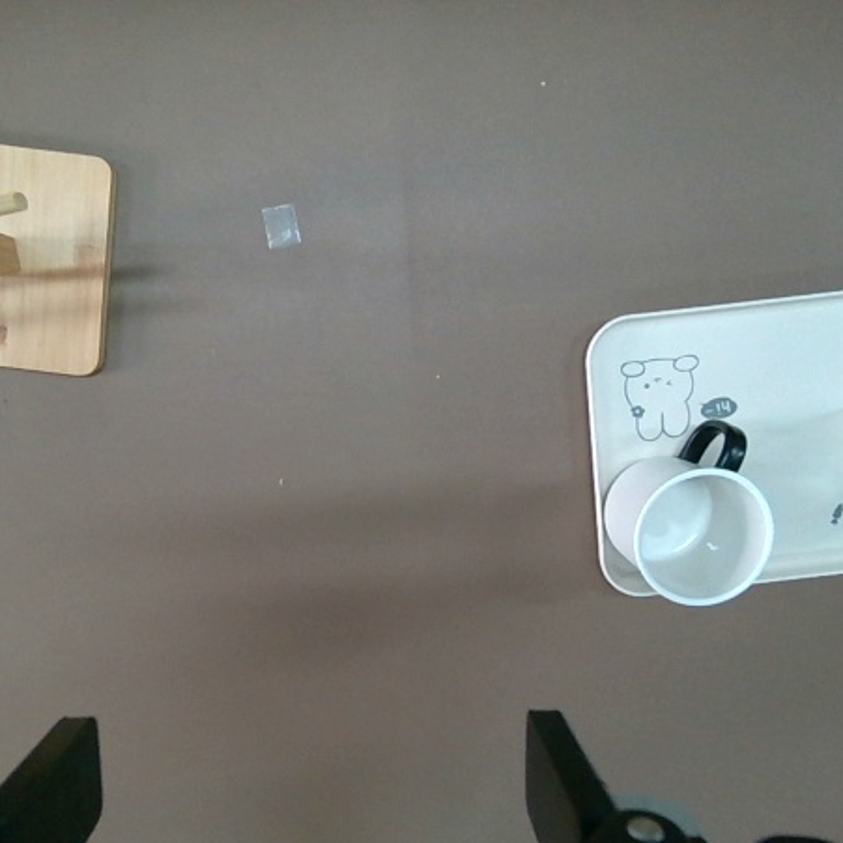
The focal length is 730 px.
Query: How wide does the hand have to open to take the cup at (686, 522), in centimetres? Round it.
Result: 9 centimetres
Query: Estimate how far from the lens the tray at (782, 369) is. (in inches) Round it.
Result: The camera is 22 inches from the tray at (782, 369).
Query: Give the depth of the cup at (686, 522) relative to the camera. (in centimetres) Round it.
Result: Somewhere near 57 centimetres.
